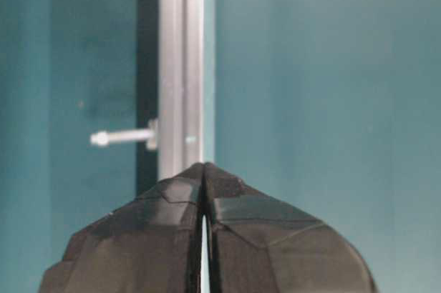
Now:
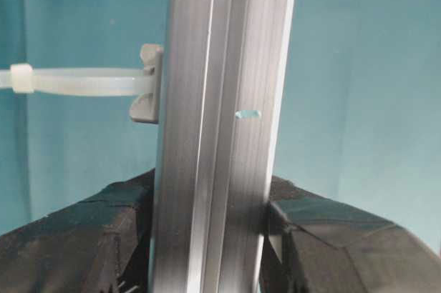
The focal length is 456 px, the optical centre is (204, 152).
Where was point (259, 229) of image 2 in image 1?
moved
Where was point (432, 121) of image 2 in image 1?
out of view
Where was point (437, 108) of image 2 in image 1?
out of view
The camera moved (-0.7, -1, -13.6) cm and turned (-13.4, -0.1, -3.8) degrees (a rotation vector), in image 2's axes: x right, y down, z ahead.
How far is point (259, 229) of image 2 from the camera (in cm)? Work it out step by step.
In image 1: it moved, so can't triangulate
Depth by eye ≈ 11.8 cm
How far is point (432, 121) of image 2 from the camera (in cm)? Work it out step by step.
In image 1: out of view, so can't triangulate
Depth by eye ≈ 42.8 cm
